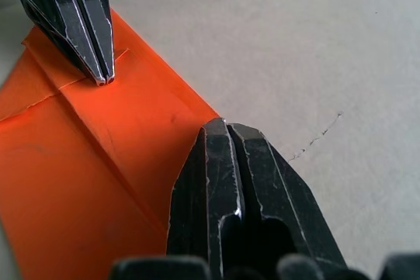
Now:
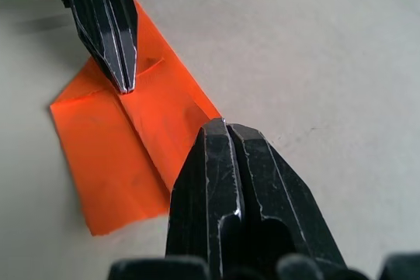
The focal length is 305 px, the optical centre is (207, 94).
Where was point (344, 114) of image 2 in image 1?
[373, 90]
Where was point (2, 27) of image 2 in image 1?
out of view
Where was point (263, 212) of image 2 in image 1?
on the gripper
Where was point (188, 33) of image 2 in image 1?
[155, 11]
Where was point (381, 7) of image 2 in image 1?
out of view
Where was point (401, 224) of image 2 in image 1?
out of view
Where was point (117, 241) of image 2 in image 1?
out of view
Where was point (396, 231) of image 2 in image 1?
out of view
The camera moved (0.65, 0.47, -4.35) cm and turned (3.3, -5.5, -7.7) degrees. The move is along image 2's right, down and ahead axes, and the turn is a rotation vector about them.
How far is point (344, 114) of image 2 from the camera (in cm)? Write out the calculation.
Same point in image 1: (373, 90)
Lens distortion: small
Corrected for the turn = (373, 90) rotated by (-3.3, 5.5, 7.7) degrees = (411, 134)
Parallax in x = 411 - 344 = 67 px
Pixels from centre = 411 - 207 = 204 px
Depth = (focal length · move right - pixels from centre · move ahead) / parallax = (305 · 0.65 - 204 · (-4.35)) / 67 = (198.25 - (-887.4)) / 67 = 1085.65 / 67 = 16.2 cm
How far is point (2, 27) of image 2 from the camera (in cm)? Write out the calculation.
Same point in image 1: out of view, so can't triangulate
Estimated depth ≈ 17.9 cm
